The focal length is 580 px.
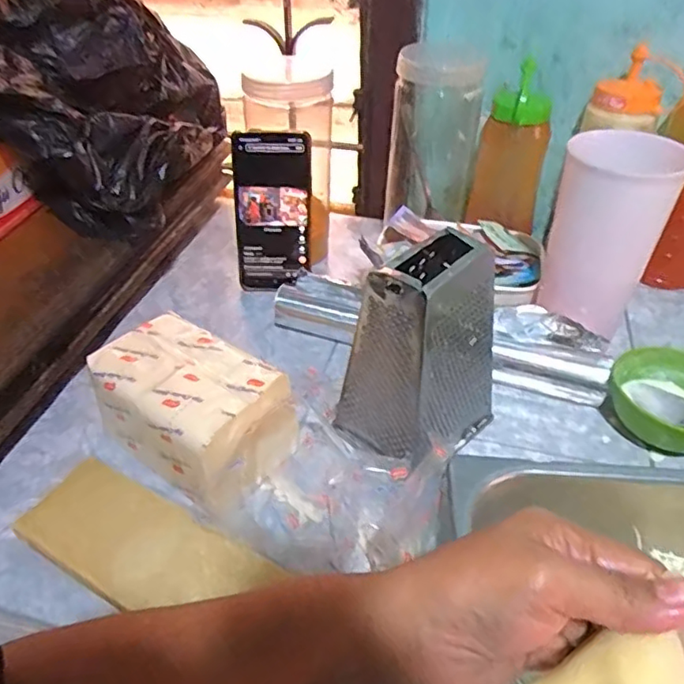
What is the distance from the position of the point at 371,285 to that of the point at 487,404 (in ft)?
0.567

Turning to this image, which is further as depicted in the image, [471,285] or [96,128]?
[96,128]

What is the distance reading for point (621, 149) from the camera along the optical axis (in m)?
0.447

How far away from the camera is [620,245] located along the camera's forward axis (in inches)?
18.68

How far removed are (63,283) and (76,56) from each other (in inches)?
10.89

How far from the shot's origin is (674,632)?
0.740 ft

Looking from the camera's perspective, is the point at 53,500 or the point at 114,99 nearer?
the point at 53,500

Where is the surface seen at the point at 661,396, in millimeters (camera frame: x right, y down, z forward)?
(264, 44, 498)

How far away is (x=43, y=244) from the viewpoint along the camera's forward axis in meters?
0.544

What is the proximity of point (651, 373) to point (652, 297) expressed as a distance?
0.162m

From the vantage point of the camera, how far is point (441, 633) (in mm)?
232

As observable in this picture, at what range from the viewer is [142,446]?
0.443 metres

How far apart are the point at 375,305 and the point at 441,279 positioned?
1.91 inches

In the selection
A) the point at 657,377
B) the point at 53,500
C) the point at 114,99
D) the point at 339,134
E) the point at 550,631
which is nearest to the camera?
the point at 550,631

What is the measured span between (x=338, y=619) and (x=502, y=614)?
6.6cm

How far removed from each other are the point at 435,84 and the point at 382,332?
31.3 centimetres

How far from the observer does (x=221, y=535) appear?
0.391 meters

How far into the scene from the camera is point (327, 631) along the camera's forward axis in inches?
9.63

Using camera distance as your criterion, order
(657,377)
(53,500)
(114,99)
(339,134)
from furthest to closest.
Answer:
(339,134)
(114,99)
(657,377)
(53,500)

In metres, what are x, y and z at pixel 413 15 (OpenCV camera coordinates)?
(0.076, -0.346, 0.610)

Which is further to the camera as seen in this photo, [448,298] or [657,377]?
[657,377]

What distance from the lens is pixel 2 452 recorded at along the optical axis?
0.447 meters

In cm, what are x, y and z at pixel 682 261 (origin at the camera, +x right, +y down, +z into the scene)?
(36.1, -8.6, 63.6)
